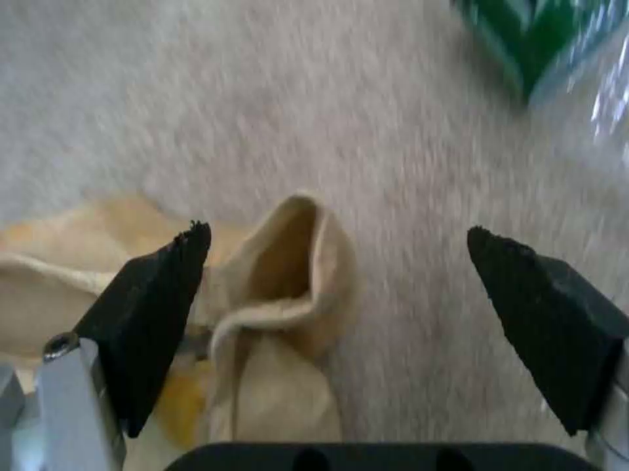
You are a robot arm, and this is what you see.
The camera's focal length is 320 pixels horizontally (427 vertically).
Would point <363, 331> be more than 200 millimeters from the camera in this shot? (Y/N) N
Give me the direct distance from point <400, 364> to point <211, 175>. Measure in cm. 12.1 centimeters
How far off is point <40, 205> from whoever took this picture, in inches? 7.5 inches
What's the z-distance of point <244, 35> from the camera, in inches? 7.9 inches
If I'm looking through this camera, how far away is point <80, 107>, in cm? 20.8 centimeters
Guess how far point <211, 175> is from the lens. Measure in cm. 17.6 centimeters
